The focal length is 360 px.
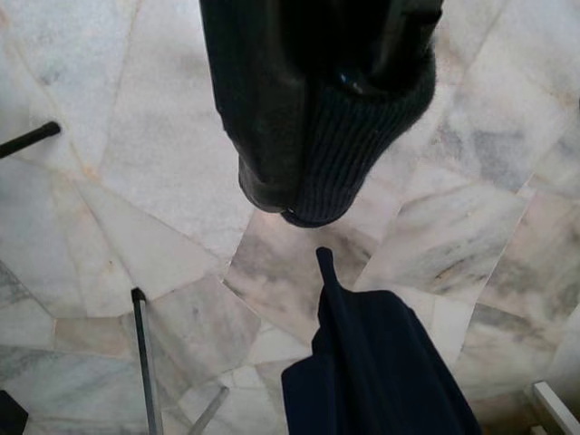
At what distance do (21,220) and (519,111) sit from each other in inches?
42.06

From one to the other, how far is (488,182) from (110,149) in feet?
2.64

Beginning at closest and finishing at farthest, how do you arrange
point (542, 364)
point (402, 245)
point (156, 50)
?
point (156, 50) → point (402, 245) → point (542, 364)

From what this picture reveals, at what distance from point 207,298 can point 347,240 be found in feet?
1.21

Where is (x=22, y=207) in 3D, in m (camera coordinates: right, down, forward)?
(-0.561, -0.031, 0.749)

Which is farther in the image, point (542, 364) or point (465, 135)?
point (542, 364)

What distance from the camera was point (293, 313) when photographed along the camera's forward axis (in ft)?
3.07

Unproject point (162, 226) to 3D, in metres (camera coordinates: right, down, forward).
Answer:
(-0.278, 0.008, 0.785)

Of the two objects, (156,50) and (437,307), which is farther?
(437,307)

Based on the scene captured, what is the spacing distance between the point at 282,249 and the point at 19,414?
0.89 meters

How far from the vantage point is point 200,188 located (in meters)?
0.75

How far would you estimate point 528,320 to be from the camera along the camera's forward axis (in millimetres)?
1038

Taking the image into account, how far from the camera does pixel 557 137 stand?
77.0 cm

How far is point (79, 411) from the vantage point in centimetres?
104.2

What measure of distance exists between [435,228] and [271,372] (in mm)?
606

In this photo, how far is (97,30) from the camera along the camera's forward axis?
606 millimetres

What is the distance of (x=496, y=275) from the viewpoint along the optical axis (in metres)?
0.94

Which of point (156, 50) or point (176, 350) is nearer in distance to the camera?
point (156, 50)

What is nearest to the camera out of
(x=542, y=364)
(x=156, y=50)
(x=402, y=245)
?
(x=156, y=50)

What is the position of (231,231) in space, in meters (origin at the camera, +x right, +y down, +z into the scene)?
(-0.130, 0.021, 0.802)

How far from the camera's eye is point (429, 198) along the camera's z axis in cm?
81.1

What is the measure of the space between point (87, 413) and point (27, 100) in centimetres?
88.9

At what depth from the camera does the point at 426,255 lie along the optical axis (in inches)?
34.94
